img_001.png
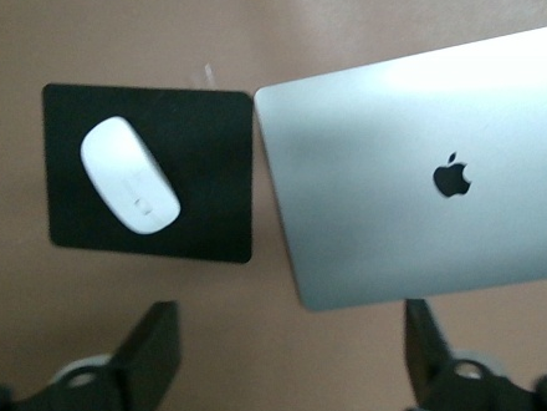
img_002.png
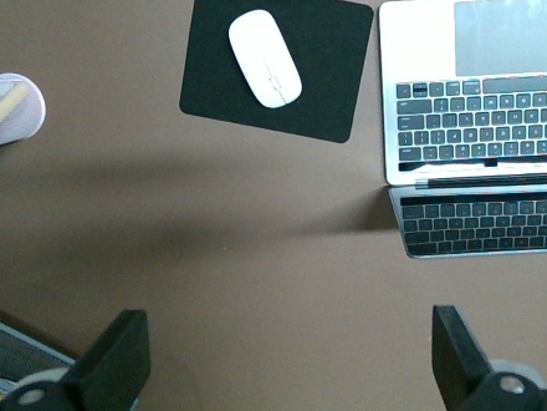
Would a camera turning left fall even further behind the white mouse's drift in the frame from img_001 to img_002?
yes
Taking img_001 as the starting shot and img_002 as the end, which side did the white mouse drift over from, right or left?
left
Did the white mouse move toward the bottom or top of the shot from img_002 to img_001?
bottom
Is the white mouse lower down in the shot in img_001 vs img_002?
yes
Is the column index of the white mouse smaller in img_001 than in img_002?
yes
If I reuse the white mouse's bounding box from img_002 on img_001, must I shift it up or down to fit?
down
